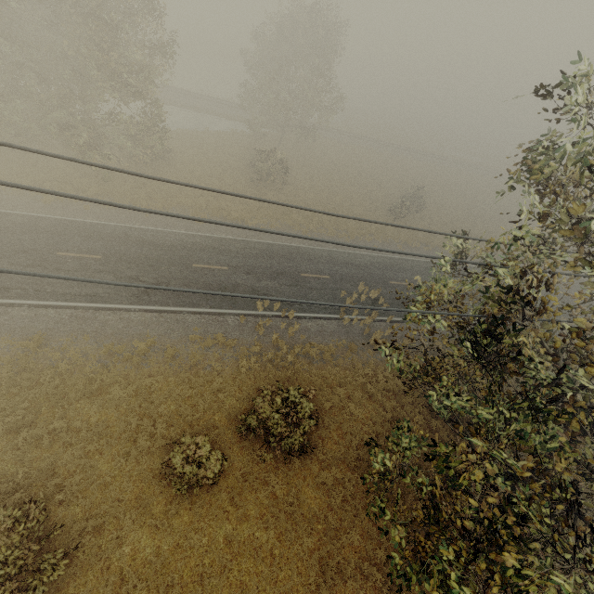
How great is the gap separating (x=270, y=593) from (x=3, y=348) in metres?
14.8

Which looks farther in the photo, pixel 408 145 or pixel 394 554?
pixel 408 145

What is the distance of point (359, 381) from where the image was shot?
16844mm

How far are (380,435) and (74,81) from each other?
29515 millimetres

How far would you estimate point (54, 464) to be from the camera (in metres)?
10.6

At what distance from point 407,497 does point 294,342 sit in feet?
30.0

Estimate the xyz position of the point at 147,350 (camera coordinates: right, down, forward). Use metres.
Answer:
(-7.41, 2.64, 14.68)

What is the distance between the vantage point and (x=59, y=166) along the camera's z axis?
22.9m

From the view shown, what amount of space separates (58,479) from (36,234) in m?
14.3

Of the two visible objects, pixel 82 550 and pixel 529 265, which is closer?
pixel 529 265

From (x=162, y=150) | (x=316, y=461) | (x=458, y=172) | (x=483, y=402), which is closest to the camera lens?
(x=483, y=402)

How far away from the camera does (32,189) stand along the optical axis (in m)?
4.30

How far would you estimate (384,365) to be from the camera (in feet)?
59.7

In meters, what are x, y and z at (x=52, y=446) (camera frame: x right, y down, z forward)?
(-9.43, 5.78, 11.45)

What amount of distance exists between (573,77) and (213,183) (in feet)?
89.7

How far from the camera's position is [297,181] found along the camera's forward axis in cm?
3203

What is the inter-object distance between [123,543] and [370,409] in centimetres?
1176

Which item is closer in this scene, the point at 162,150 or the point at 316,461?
the point at 316,461

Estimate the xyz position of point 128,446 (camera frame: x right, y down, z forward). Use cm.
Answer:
(-685, 610, 1209)

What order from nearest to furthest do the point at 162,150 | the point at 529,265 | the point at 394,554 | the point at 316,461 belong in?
the point at 529,265, the point at 394,554, the point at 316,461, the point at 162,150
